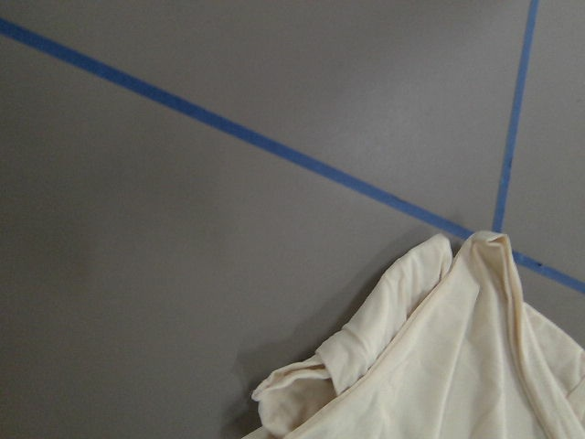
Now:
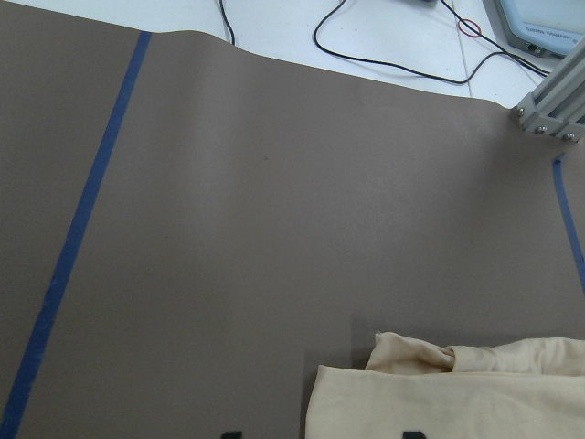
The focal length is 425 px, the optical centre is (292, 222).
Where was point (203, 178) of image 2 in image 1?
out of view
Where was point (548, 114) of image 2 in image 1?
out of view
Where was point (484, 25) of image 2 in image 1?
out of view
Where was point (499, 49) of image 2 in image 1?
out of view
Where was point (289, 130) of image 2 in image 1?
out of view
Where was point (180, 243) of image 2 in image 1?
out of view
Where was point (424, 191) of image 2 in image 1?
out of view
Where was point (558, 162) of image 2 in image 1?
out of view
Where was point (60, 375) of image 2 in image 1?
out of view
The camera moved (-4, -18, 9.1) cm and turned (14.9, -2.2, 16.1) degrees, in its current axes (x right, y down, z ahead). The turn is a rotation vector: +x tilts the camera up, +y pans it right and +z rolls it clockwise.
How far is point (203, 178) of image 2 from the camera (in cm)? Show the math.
Same point in image 1: out of view, so can't triangulate
Estimated depth ≈ 32.2 cm
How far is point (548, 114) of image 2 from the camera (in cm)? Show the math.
Same point in image 1: out of view, so can't triangulate
Estimated depth ≈ 40.7 cm
